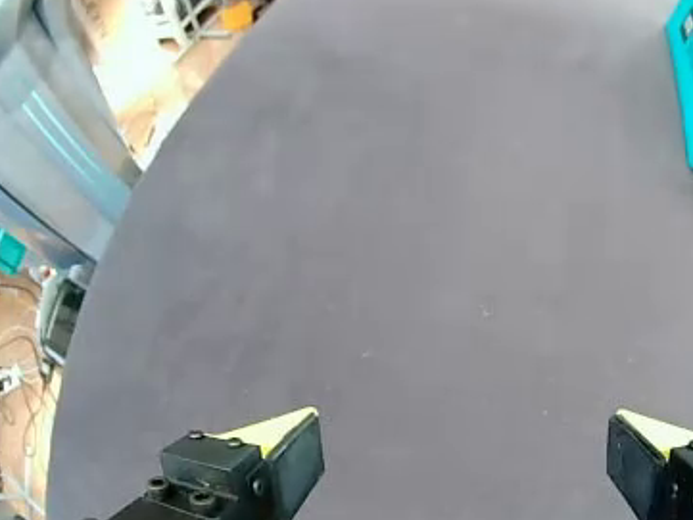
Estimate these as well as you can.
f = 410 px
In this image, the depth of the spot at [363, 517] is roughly 11.1 inches.
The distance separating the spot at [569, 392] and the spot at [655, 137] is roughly 13.3 inches.
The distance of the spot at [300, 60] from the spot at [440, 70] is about 7.3 inches.
